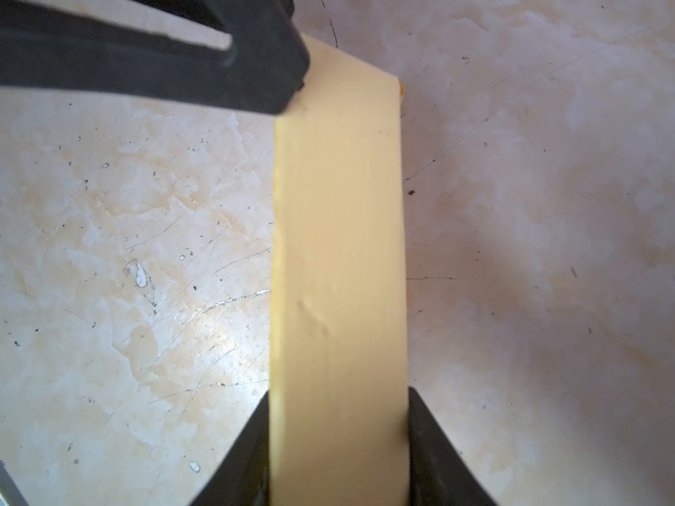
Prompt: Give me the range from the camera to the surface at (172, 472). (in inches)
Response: 7.5 inches

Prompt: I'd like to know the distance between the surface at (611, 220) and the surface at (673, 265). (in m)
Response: 0.042 metres

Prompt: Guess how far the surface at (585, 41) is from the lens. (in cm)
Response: 18.6 centimetres

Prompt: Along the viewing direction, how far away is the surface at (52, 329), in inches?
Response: 8.1 inches

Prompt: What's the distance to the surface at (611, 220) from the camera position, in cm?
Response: 17.8 centimetres

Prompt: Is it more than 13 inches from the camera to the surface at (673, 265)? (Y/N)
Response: N

